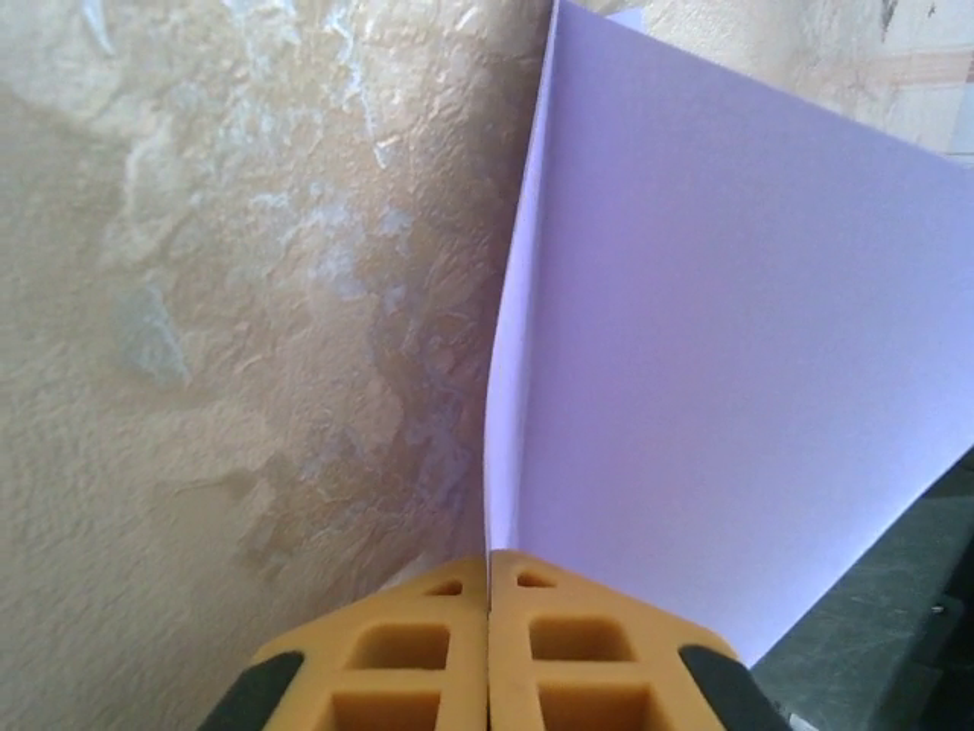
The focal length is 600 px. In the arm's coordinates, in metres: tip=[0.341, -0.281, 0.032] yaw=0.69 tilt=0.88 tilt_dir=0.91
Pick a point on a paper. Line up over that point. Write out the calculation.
Paper: pixel (732, 369)
Spot straight below the gripper: (422, 543)
Offset right in the picture ≈ 0.039 m
Offset up in the picture ≈ 0.030 m
Picture right, in the arm's axes = (cos(yaw), sin(yaw)) = (cos(0.69), sin(0.69)) = (0.771, 0.637)
Picture up, in the arm's axes = (-sin(yaw), cos(yaw)) = (-0.637, 0.771)
Move = offset right × picture right + offset up × picture up = 0.039 × (0.771, 0.637) + 0.030 × (-0.637, 0.771) = (0.011, 0.048) m
New position = tip + move = (0.341, -0.281) + (0.011, 0.048) = (0.352, -0.233) m
Distance to move = √(0.011² + 0.048²) = 0.049 m
Already lined up (within 0.02 m)? 0.049 ≥ 0.02, so no
